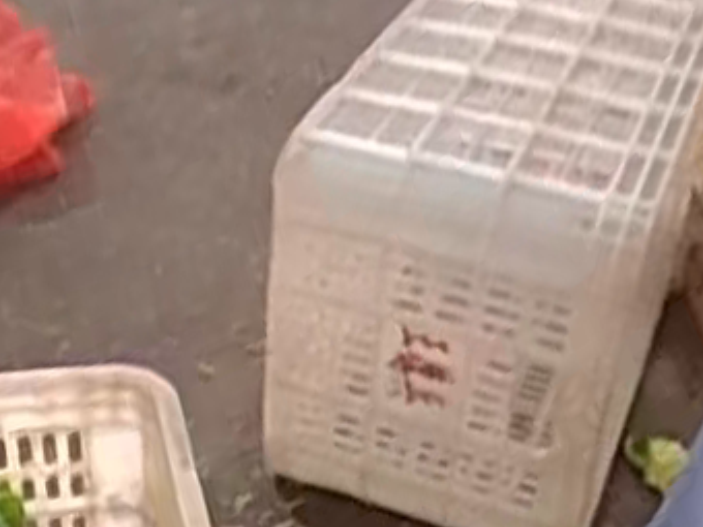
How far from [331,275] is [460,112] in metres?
0.173

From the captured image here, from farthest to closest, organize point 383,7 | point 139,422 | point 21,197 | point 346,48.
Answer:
1. point 383,7
2. point 346,48
3. point 21,197
4. point 139,422

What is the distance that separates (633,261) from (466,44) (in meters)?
0.334

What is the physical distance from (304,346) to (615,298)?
11.23 inches

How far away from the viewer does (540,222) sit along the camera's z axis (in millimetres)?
1037

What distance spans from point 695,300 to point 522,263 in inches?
18.97

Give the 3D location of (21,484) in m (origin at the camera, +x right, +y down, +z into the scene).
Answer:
(-0.221, 0.148, 0.908)

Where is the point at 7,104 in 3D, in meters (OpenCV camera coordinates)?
(-0.434, -0.201, 1.706)

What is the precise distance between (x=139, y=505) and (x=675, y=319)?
27.53 inches

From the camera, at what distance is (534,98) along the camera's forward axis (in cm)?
119.3

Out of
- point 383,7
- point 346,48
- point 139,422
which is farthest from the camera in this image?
point 383,7

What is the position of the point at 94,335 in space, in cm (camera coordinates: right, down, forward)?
(-26.8, 7.5, 141.3)

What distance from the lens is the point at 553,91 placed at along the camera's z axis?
3.943 ft

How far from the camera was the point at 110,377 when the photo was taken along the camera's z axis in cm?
89.6

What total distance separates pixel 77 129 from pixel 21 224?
0.220 metres

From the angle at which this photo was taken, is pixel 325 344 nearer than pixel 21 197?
Yes

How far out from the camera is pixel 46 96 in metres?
1.767

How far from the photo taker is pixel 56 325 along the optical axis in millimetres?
1380

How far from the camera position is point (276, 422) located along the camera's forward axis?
117.6 cm

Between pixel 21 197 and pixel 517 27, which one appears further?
pixel 21 197

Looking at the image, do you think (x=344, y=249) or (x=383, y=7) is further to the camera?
(x=383, y=7)

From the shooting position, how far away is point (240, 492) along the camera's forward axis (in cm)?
119.6

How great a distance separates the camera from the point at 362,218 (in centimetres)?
114.3
